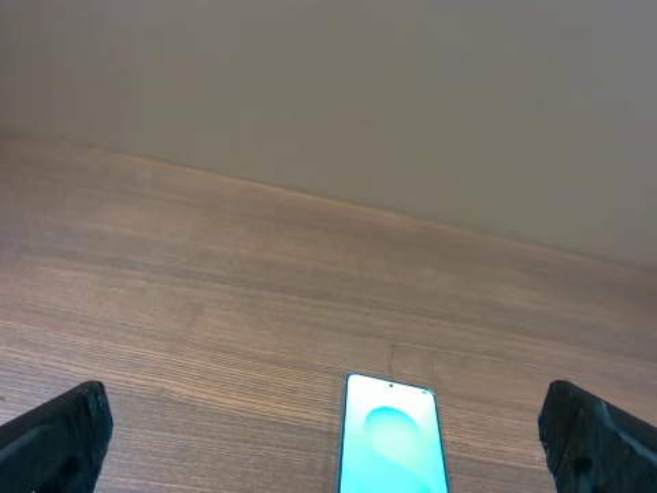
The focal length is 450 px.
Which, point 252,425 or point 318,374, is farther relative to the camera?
point 318,374

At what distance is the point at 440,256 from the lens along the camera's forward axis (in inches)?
21.69

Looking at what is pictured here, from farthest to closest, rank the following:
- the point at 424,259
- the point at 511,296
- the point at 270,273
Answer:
the point at 424,259
the point at 511,296
the point at 270,273

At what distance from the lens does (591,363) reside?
0.428m

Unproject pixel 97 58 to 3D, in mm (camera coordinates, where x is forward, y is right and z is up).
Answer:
(552, -288, 235)

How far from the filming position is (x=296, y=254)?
1.577 feet

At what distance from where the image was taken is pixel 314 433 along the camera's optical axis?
0.293 meters

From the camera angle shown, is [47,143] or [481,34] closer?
[481,34]

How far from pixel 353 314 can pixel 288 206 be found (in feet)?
0.702

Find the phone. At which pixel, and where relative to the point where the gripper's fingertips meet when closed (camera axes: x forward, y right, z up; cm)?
(390,437), offset (19.8, 4.2, -9.3)

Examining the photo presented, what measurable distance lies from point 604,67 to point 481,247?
26.2cm

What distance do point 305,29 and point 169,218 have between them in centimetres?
27.4

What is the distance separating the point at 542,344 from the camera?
1.433 feet

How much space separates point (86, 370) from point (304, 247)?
258 millimetres

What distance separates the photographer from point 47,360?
11.62 inches

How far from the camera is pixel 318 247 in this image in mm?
506

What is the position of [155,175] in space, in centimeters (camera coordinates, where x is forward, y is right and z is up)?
(57.0, -22.2, 9.1)

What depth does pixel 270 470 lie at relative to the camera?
0.264 m
